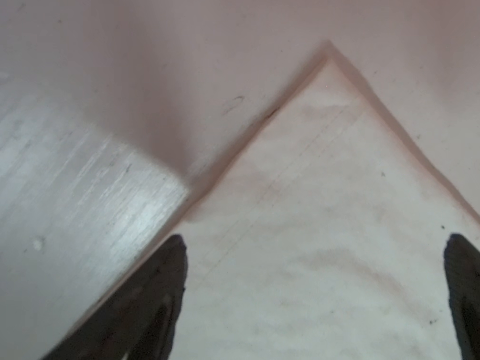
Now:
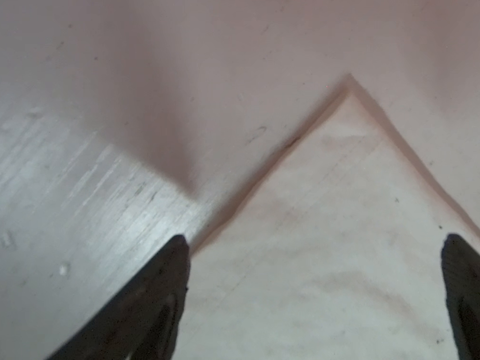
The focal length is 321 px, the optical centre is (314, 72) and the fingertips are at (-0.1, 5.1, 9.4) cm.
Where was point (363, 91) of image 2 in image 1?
[344, 59]
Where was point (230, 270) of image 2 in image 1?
[211, 246]
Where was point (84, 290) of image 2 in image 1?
[61, 265]
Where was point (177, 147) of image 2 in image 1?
[152, 118]
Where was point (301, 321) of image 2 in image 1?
[288, 300]
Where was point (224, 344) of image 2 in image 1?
[209, 322]
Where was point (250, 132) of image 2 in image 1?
[227, 101]
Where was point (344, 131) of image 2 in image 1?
[324, 100]
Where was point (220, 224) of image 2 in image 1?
[199, 197]
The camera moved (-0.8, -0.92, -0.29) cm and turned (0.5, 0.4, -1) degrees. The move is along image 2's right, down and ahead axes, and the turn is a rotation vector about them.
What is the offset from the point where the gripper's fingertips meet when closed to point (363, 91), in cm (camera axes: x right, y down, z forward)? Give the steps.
In image 1: (344, 59)
Lens distortion: small
Without the rotation = (344, 59) rotated by (-0.5, -0.4, 1) degrees = (342, 62)
Shift in y = 62 - 91 = -29 px
Pixels from centre = 62 - 72 = -10 px
Depth = (focal length * move down - pixels from centre * move ahead) / shift = (321 * (-0.92) - (-10) * (-0.29)) / (-29) = (-295.32 - 2.9) / (-29) = -298.22 / (-29) = 10.3 cm
Right of the camera = (x - centre x) * depth / focal length = (363 - 314) * 10.3 / 321 = 1.6 cm
Down from the camera = (y - centre y) * depth / focal length = (91 - 72) * 10.3 / 321 = 0.6 cm
From the fingertips = (right, down, depth) - fingertips = (1.6, 0.6, 10.3) - (-0.1, 5.1, 9.4) = (1.7, -4.5, 0.9) cm
Would the fingertips close on that exact spot? no
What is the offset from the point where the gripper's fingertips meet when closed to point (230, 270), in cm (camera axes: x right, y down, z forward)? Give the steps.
In image 1: (211, 246)
Lens distortion: small
Without the rotation = (211, 246) rotated by (-0.5, -0.4, 1) degrees = (205, 248)
Shift in x = 205 - 230 = -25 px
Pixels from centre = 205 - 314 = -109 px
Depth = (focal length * move right - pixels from centre * move ahead) / shift = (321 * (-0.8) - (-109) * (-0.29)) / (-25) = (-256.8 - 31.61) / (-25) = -288.41 / (-25) = 11.5 cm
Right of the camera: about -3.1 cm
Down from the camera: about 6.6 cm
From the fingertips = (right, down, depth) - fingertips = (-3.1, 6.6, 11.5) - (-0.1, 5.1, 9.4) = (-3.0, 1.5, 2.1) cm
Would the fingertips close on that exact spot? no
